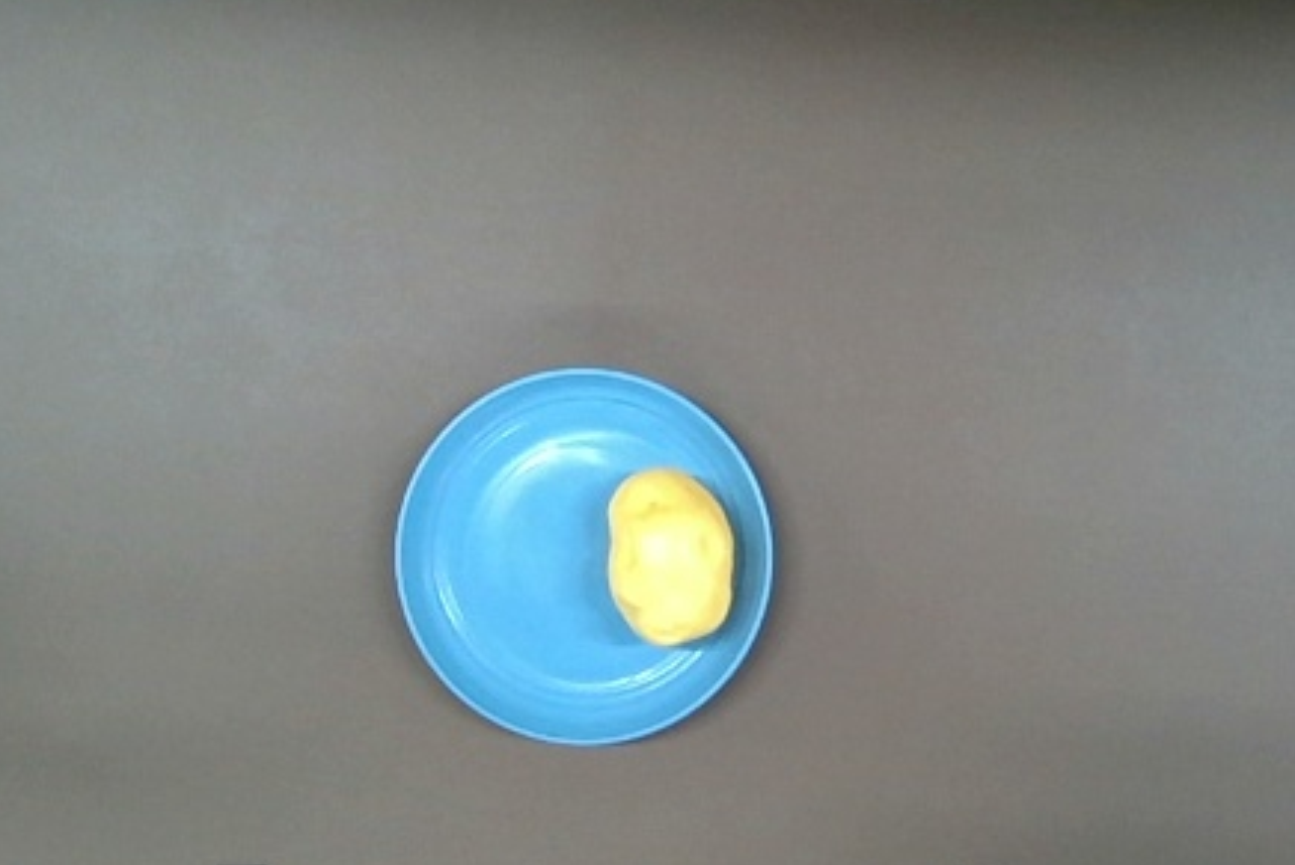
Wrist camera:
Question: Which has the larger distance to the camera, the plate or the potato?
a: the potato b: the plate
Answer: b

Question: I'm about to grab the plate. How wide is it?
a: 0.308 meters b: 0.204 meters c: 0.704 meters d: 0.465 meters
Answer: b

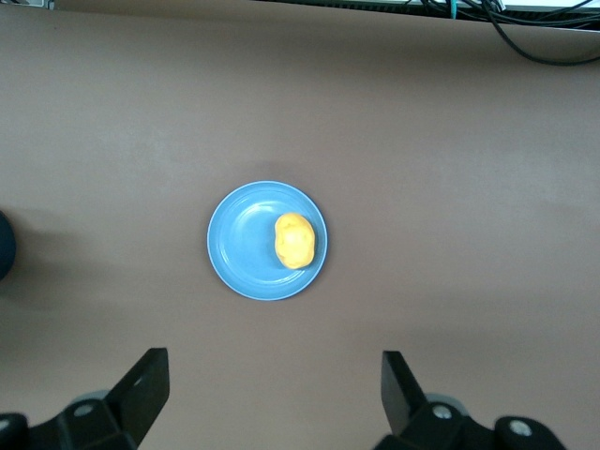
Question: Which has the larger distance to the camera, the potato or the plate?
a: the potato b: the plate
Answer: b

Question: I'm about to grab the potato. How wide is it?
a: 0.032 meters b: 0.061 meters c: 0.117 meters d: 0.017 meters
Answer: b

